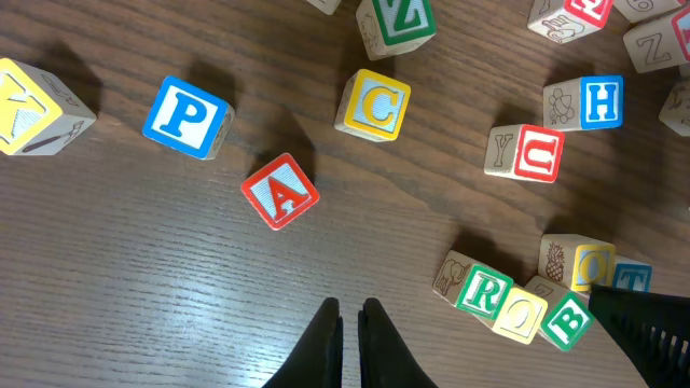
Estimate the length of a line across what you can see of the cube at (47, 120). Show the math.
Actual size: about 3.8 cm
Opposite edges: (47, 72), (47, 154)
Size in pixels = 154 - 72 = 82 px
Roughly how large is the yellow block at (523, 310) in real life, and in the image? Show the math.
Actual size: about 2.9 cm
Opposite edges: (510, 337), (532, 294)
Size in pixels = sqrt((532 - 510)^2 + (337 - 294)^2) = 48 px
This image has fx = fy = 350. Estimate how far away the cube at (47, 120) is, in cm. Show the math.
Distance = focal length * actual size / size in pixels = 350 * 3.8 / 82 = 16.2 cm
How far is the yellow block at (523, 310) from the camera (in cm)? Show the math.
Distance = focal length * actual size / size in pixels = 350 * 2.9 / 48 = 21.1 cm
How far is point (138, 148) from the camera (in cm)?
18.6
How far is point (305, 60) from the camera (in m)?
0.198
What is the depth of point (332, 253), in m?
0.214
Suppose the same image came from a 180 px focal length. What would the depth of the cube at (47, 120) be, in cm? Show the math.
Distance = focal length * actual size / size in pixels = 180 * 3.8 / 82 = 8.3 cm
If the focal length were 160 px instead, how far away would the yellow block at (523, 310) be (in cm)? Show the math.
Distance = focal length * actual size / size in pixels = 160 * 2.9 / 48 = 9.7 cm
